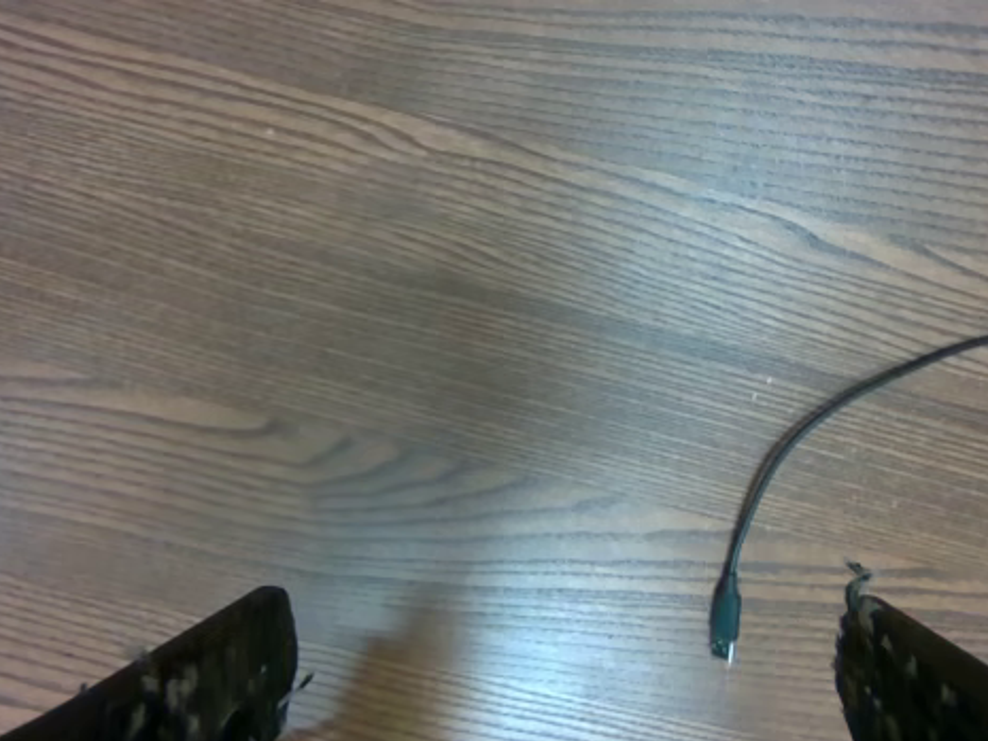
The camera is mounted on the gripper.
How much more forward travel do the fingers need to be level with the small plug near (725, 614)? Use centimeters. 21.3 centimeters along the approach axis.
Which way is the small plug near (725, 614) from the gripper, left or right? My answer: right.
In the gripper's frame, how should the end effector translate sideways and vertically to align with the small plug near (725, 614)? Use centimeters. Go 8.4 centimeters to the right and 20.8 centimeters down.
